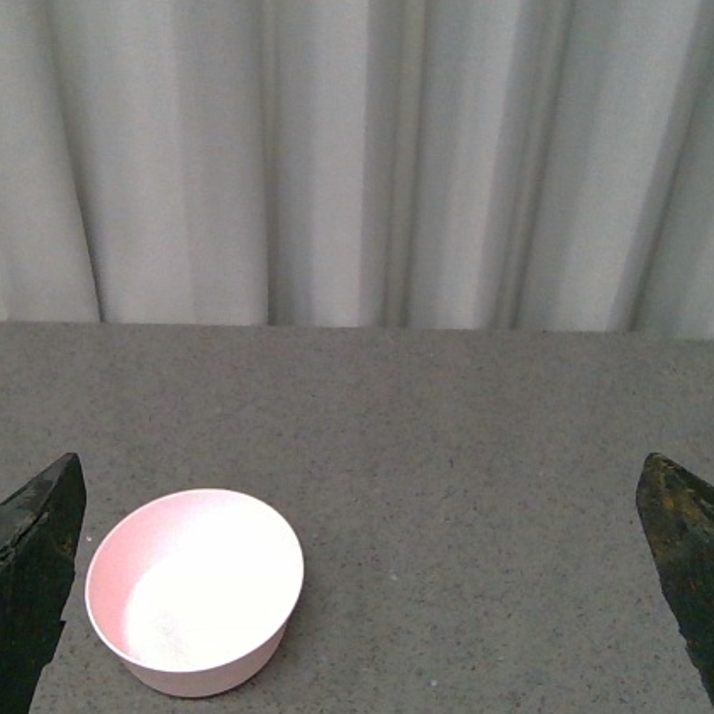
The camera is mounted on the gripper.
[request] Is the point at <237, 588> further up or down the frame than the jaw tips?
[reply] In the frame, the point at <237, 588> appears further down.
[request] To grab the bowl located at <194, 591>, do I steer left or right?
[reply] It's left for the bowl located at <194, 591>.
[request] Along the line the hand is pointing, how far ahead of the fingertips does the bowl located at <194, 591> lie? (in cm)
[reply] The bowl located at <194, 591>: 20.4 centimetres.
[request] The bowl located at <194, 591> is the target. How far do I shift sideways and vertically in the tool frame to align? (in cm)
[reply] The gripper should go 7.0 centimetres to the left and 28.9 centimetres down.
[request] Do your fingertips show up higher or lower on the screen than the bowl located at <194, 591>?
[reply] The fingertips are higher in the camera image.
